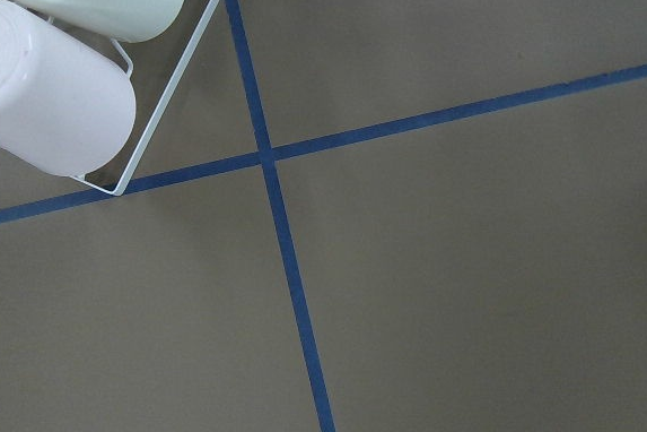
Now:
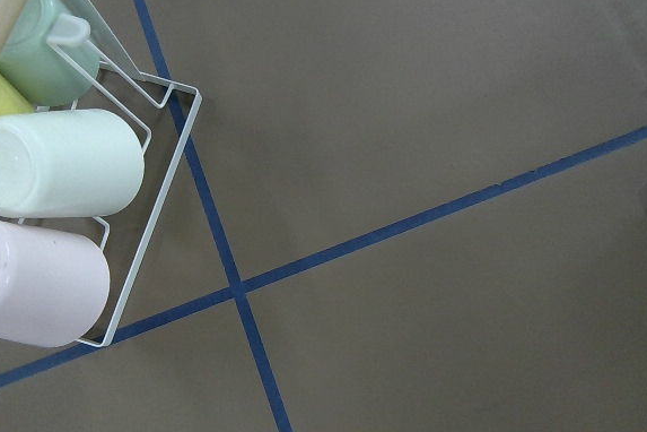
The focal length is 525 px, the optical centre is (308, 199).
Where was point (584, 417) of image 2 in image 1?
[611, 337]
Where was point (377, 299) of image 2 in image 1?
[416, 187]
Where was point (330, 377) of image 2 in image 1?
[354, 260]
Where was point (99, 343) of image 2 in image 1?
[110, 191]
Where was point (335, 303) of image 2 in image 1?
[370, 185]
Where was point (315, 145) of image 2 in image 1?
[372, 10]
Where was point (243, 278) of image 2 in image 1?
[273, 145]
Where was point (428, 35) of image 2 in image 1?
out of view
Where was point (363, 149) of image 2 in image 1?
[424, 22]
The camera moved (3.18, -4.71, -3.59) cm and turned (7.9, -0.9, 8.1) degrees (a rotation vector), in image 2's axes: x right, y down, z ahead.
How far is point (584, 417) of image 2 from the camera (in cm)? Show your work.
Same point in image 1: (611, 337)
Lens distortion: small
With the camera's turn undone = (611, 337) rotated by (-7.9, 0.9, -8.1) degrees = (658, 371)
Parallax in x = 658 - 584 = 74 px
Pixels from centre = 658 - 308 = 350 px
Depth = (focal length * move right - pixels from centre * move ahead) / parallax = (525 * 3.18 - 350 * (-3.59)) / 74 = (1669.5 - (-1256.5)) / 74 = 2926 / 74 = 39.5 cm
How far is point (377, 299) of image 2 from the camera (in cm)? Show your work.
Same point in image 1: (416, 187)
Lens distortion: small
With the camera's turn undone = (416, 187) rotated by (-7.9, 0.9, -8.1) degrees = (427, 244)
Parallax in y = 244 - 299 = -55 px
Pixels from centre = 244 - 199 = 45 px
Depth = (focal length * move down - pixels from centre * move ahead) / parallax = (525 * (-4.71) - 45 * (-3.59)) / (-55) = (-2472.75 - (-161.55)) / (-55) = -2311.2 / (-55) = 42.0 cm
